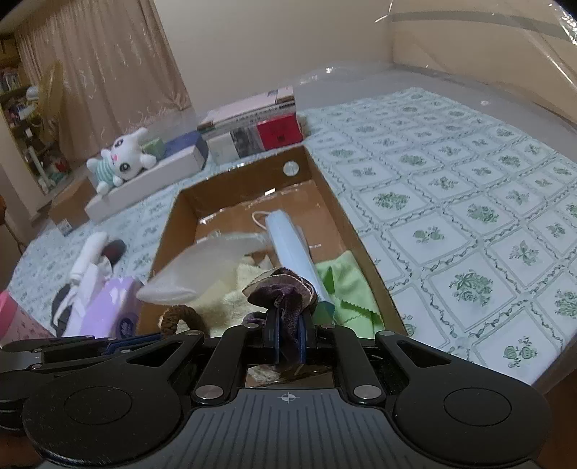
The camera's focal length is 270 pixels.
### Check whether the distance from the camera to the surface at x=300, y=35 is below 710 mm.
nope

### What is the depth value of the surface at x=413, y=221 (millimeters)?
317

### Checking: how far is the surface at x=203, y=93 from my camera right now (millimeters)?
1218

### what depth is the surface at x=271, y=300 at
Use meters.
0.145

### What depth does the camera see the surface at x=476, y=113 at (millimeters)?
534

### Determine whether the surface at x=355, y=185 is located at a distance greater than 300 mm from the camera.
yep

